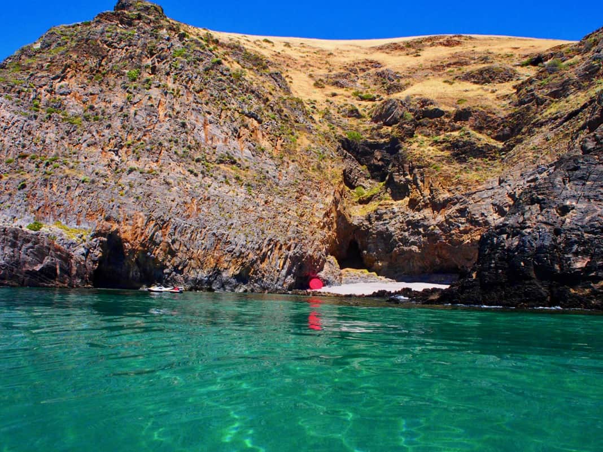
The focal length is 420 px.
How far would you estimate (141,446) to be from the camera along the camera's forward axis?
14.2 ft

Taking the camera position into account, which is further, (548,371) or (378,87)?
(378,87)

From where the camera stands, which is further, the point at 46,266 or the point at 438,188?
the point at 438,188

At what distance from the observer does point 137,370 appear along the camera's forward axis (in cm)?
717

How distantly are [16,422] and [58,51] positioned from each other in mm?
50575

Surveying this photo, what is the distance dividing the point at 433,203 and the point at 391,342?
37.0 metres

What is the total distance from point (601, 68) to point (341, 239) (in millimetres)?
31688

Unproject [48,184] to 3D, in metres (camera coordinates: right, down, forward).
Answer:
(-20.81, -3.39, 34.75)

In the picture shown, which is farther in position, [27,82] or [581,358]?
[27,82]

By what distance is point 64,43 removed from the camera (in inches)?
1813

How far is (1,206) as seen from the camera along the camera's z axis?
32.5m

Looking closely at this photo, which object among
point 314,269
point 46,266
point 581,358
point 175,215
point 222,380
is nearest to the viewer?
point 222,380

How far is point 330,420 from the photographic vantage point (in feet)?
16.8

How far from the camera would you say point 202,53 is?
50469mm

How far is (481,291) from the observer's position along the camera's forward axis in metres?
27.6

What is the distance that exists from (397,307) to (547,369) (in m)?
16.0

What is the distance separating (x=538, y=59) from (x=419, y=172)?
3262 centimetres

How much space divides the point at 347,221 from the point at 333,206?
3176mm

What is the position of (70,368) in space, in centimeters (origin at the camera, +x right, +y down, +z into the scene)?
(-392, 241, 716)

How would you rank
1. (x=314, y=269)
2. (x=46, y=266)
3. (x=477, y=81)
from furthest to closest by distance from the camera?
(x=477, y=81) → (x=314, y=269) → (x=46, y=266)

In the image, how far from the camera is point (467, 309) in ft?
76.2

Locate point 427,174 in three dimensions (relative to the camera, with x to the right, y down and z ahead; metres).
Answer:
(14.09, -5.83, 47.34)

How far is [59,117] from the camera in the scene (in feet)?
132
